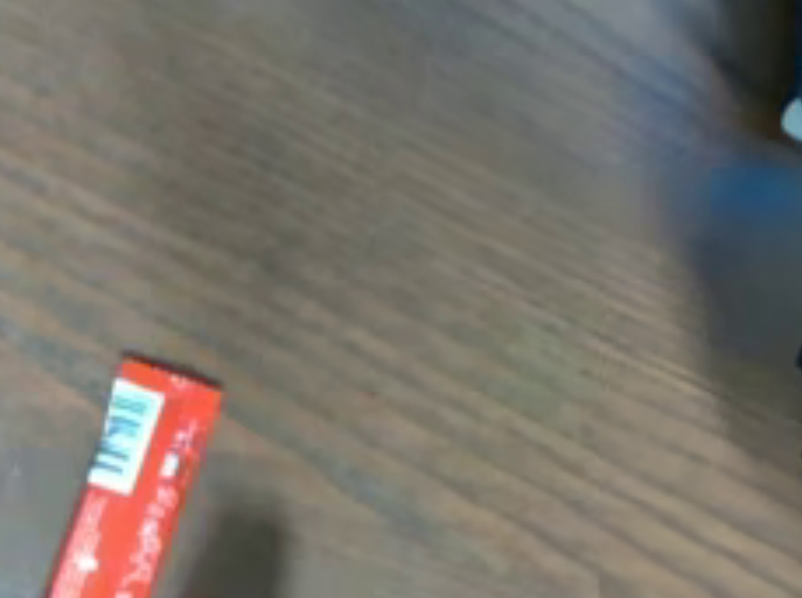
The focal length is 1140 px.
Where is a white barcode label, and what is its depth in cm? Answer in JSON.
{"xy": [131, 428], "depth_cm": 35.0}
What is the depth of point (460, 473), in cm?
38.7
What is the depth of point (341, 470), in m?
0.38
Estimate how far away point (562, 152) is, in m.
0.43
